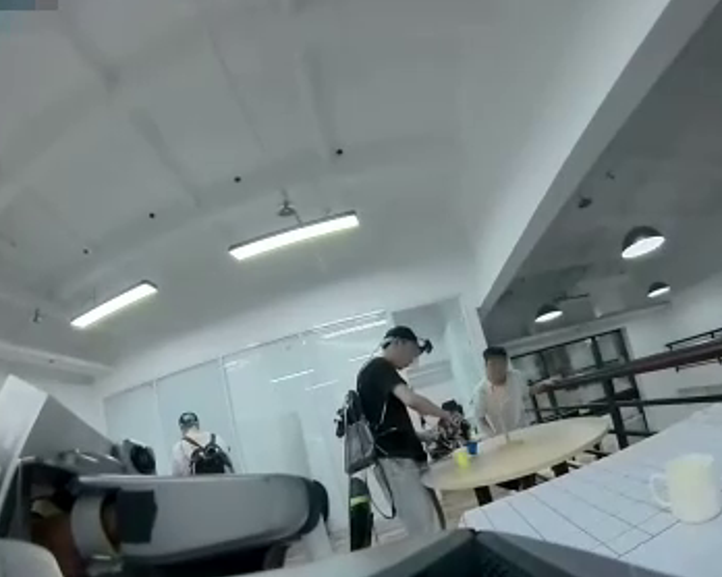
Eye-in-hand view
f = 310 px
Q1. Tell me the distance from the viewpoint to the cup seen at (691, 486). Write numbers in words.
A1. twenty-two centimetres

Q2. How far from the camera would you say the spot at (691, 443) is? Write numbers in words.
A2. forty-two centimetres

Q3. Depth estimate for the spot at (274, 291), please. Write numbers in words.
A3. four hundred twenty centimetres

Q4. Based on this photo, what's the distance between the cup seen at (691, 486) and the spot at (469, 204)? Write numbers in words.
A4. three hundred fifty-three centimetres

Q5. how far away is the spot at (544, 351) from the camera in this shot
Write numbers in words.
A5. five hundred one centimetres

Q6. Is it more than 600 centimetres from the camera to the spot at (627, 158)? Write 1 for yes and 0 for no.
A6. 0

